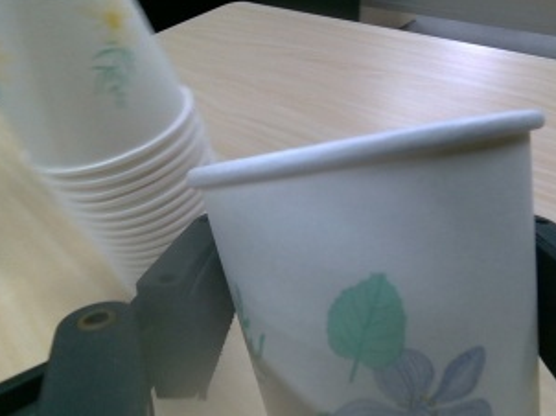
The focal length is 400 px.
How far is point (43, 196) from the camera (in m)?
0.313
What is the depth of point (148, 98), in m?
0.153
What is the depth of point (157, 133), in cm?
16.0
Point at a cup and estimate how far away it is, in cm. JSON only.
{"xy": [374, 225], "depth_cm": 5.7}
